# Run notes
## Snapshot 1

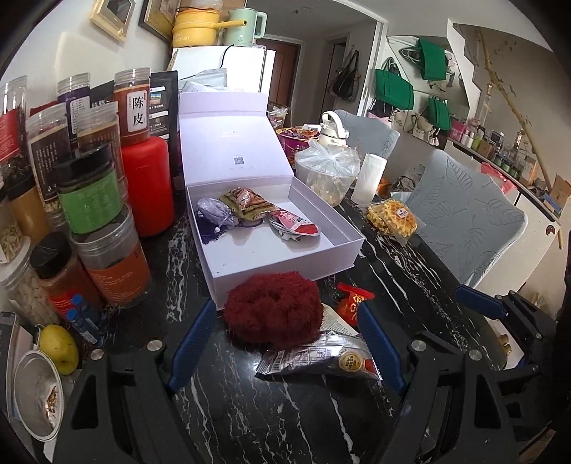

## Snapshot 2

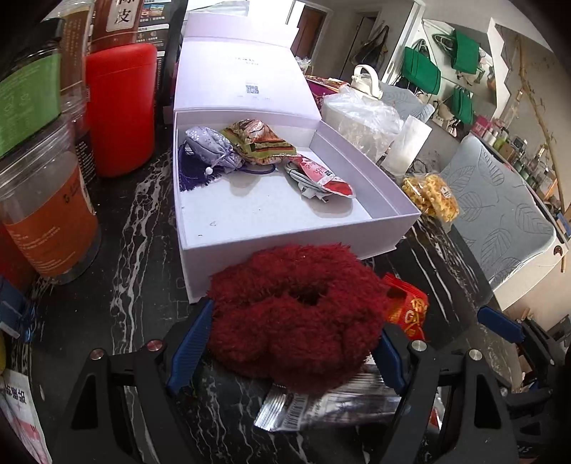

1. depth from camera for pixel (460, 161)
50.0 cm.
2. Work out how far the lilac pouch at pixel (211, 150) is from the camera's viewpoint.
21.0 cm.
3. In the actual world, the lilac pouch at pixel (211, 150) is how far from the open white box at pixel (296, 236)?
15.0 cm.
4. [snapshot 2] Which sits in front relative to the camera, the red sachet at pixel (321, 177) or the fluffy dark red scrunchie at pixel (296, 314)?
The fluffy dark red scrunchie.
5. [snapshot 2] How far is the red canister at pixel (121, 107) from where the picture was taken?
14.3 cm.
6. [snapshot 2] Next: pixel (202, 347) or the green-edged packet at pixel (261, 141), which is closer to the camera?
Pixel (202, 347).
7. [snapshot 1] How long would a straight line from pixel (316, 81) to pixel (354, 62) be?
116.9 cm.
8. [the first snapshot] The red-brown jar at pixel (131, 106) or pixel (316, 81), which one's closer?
The red-brown jar at pixel (131, 106).
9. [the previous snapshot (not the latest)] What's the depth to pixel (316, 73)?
262.1 cm.
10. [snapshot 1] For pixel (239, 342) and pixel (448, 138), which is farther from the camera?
Pixel (448, 138).
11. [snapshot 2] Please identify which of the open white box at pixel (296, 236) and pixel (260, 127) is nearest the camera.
The open white box at pixel (296, 236).
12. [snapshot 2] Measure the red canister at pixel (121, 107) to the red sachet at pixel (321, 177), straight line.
23.7 cm.
